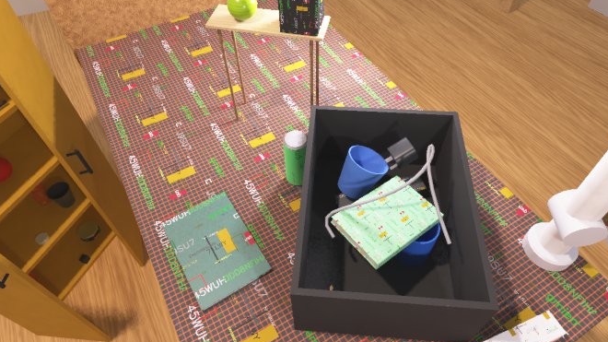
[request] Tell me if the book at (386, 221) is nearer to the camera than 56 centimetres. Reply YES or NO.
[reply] NO
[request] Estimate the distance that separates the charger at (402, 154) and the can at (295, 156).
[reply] 21.5 centimetres
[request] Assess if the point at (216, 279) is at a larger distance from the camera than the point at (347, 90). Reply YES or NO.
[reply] NO
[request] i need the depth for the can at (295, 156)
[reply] 85.3 centimetres
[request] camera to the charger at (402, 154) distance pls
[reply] 81.3 centimetres
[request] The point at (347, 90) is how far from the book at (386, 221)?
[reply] 49.9 centimetres
